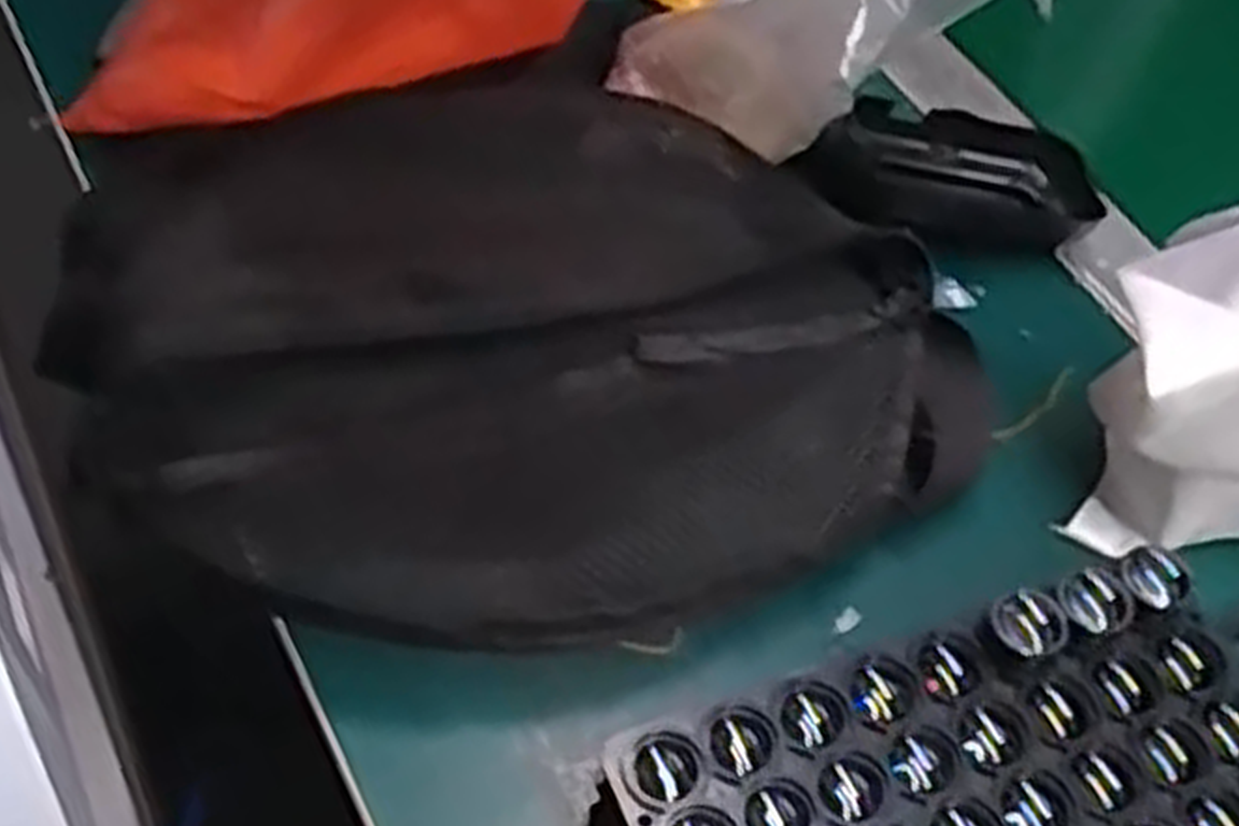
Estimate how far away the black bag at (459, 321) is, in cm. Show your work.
Edge pixels: (79, 453), (935, 284)
True size ≈ 30.6 cm
Apparent size = √((935 - 79)² + (453 - 284)²) = 873 px
Focal length ≈ 1400 px
Depth = focal length · true size / apparent size = 1400 · 30.6 / 873 = 49.1 cm
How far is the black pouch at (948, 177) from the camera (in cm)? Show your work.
Edge pixels: (807, 148), (1103, 217)
True size ≈ 12.4 cm
Apparent size = √((1103 - 807)² + (217 - 148)²) = 304 px
Depth = focal length · true size / apparent size = 1400 · 12.4 / 304 = 57.1 cm
